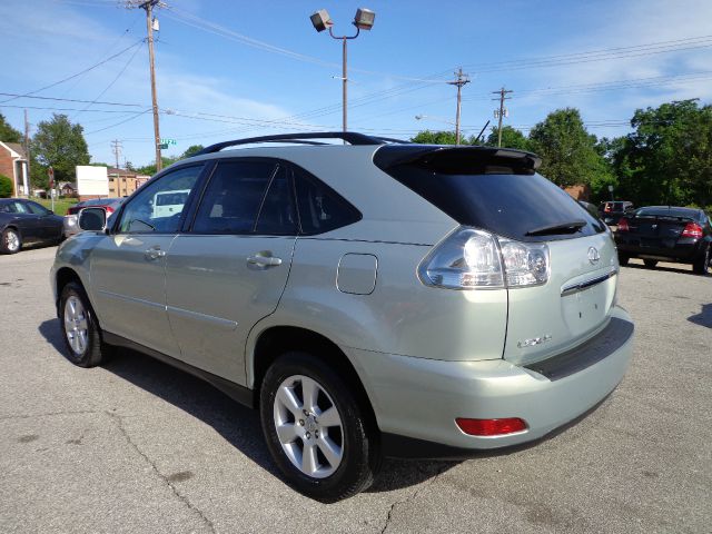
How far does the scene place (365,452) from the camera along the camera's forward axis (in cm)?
238

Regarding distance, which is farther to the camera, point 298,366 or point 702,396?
point 702,396

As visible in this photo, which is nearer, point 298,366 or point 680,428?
point 298,366

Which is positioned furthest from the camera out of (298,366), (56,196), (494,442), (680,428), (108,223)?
(56,196)

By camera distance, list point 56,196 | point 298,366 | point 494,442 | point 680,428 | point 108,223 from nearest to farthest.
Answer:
point 494,442, point 298,366, point 680,428, point 108,223, point 56,196

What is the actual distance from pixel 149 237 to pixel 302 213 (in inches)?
57.9

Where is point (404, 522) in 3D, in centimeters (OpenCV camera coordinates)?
(22, 116, 245)

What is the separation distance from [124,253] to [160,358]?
2.71ft

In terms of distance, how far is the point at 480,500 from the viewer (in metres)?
2.62

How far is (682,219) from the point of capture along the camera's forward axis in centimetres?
1087

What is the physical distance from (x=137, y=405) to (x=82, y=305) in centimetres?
119

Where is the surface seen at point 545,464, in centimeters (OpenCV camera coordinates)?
(105, 109, 297)

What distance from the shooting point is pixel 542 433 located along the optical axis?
7.26 feet

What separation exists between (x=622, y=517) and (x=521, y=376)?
3.23 ft

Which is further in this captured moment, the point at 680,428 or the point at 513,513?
the point at 680,428

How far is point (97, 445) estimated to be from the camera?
3180 millimetres

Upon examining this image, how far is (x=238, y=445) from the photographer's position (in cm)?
320

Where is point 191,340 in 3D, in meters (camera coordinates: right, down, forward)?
(-0.99, 0.45, 3.26)

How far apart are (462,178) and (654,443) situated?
6.91 feet

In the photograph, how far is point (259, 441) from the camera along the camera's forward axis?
327cm

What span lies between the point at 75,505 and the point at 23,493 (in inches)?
12.7

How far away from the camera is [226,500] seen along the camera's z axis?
8.61 ft

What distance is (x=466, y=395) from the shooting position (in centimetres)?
206
